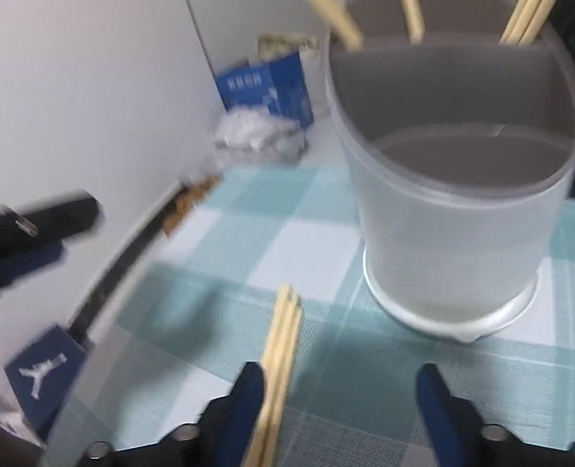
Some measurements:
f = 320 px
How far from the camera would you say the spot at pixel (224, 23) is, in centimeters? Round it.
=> 122 cm
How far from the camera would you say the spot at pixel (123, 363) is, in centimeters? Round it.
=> 21 cm
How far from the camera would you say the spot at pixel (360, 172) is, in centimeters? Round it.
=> 12 cm
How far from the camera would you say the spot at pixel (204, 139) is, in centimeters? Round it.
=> 128 cm
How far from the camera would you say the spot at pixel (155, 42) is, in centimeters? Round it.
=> 96 cm
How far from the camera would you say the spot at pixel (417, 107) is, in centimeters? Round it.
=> 13 cm
